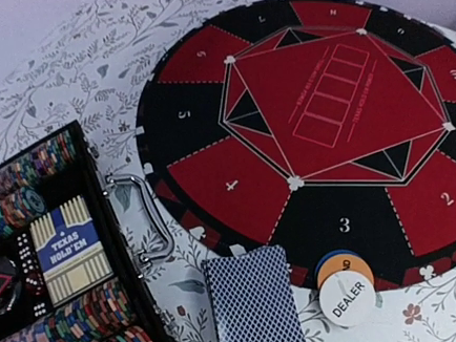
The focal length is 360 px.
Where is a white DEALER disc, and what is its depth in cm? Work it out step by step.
Position in the image: (346, 293)
Edges: (323, 282), (369, 313)
Span in the image = √((369 − 323)² + (313 − 282)²) = 55 px
Physical span ≈ 4.6 cm
Distance from the camera = focal length × physical span ÷ span in the image = 360 × 4.6 ÷ 55 = 30.1 cm
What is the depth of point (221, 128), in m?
0.384
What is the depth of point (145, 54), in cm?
46.6
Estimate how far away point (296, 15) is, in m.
0.500
